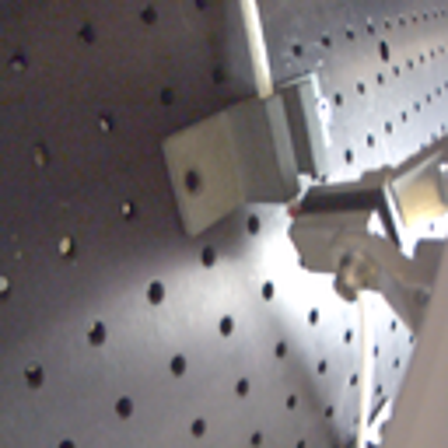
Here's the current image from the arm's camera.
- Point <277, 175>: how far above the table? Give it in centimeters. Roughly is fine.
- 3 cm
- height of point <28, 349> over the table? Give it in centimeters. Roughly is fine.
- 0 cm
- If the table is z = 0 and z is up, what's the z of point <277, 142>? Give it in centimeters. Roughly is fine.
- 3 cm
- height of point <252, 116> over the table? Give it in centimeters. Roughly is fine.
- 2 cm
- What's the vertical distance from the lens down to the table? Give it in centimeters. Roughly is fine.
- 12 cm
